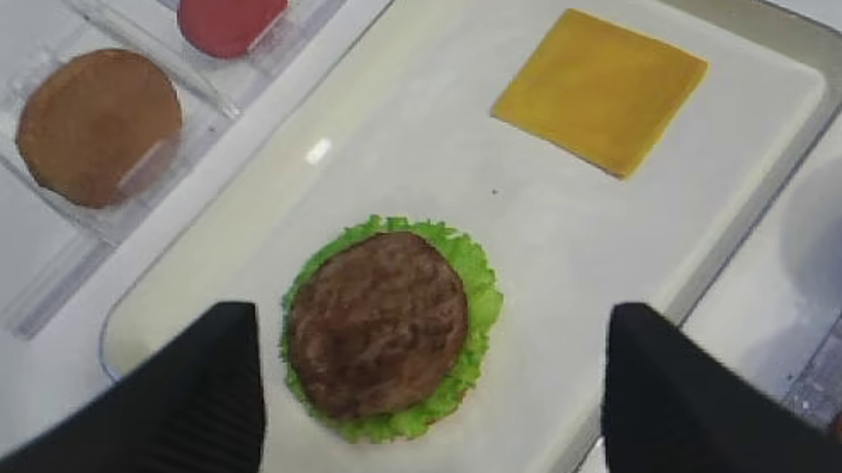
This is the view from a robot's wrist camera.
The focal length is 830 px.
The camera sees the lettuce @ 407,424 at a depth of 38.8 centimetres.
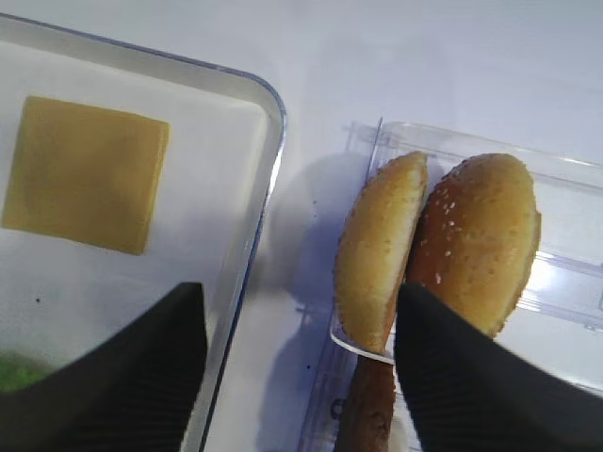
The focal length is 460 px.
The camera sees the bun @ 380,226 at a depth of 18.1 centimetres.
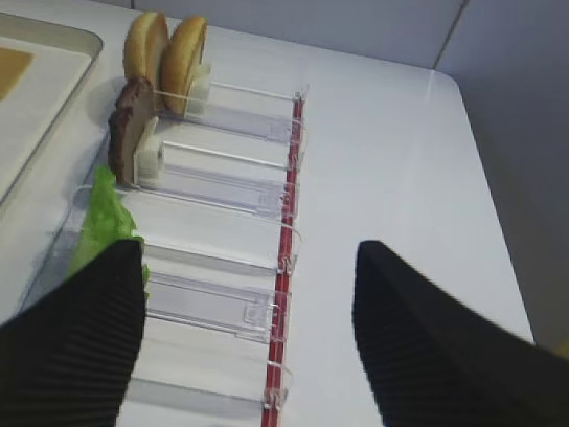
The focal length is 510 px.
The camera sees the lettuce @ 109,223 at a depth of 31.2 centimetres.
